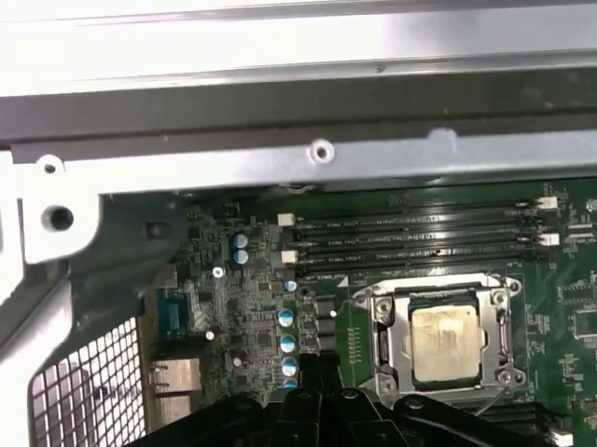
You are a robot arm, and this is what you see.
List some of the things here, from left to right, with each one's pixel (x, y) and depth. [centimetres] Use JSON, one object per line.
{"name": "blue cylindrical capacitor", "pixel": [240, 240], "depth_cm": 20.9}
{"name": "blue cylindrical capacitor", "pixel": [241, 256], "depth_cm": 20.9}
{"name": "green motherboard", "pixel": [268, 279], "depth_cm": 21.8}
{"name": "blue cylindrical capacitor", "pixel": [285, 318], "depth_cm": 20.9}
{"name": "blue cylindrical capacitor", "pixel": [287, 343], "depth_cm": 20.9}
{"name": "blue cylindrical capacitor", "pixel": [289, 365], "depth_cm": 21.1}
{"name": "blue cylindrical capacitor", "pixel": [290, 286], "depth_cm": 21.0}
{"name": "metal CPU socket bracket", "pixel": [390, 304], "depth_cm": 21.4}
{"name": "black memory slot", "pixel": [481, 261], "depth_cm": 22.0}

